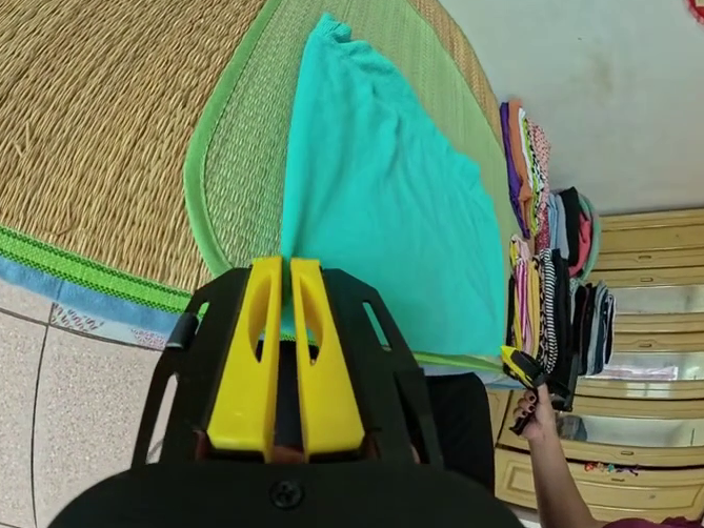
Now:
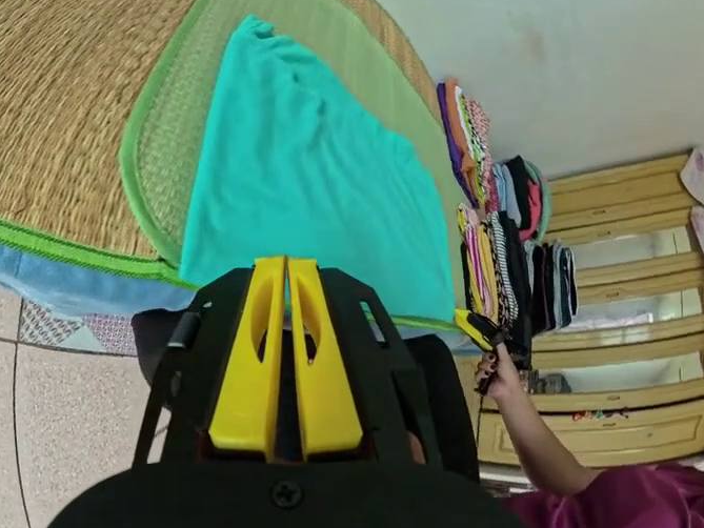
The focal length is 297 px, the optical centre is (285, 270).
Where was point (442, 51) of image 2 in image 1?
[509, 70]
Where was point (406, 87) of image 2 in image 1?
[473, 106]
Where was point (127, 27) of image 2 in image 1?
[196, 18]
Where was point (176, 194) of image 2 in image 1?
[245, 222]
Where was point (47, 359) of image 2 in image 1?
[77, 344]
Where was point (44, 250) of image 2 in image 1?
[92, 281]
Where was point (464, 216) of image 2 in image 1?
[517, 248]
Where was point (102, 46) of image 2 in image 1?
[166, 38]
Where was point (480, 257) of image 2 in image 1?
[527, 293]
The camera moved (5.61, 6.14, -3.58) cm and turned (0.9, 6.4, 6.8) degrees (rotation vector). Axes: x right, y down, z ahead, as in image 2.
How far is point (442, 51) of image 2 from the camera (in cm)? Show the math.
Match in image 1: (509, 70)
Lens distortion: too large to triangulate
Estimated depth ~ 143.2 cm
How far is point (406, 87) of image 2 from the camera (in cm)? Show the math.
Match in image 1: (473, 106)
Lens distortion: too large to triangulate
Estimated depth ~ 121.7 cm
